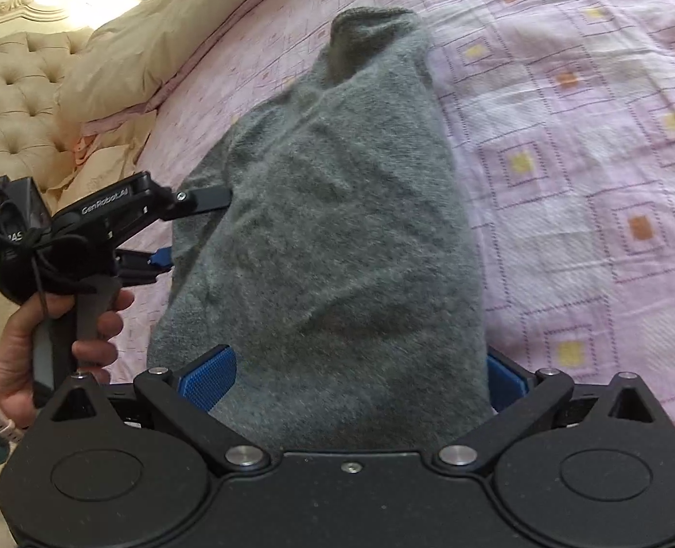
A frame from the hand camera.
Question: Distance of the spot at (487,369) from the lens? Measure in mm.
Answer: 115

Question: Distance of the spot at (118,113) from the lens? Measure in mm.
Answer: 688

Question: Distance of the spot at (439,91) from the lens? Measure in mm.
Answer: 188

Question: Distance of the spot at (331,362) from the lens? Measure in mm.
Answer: 141

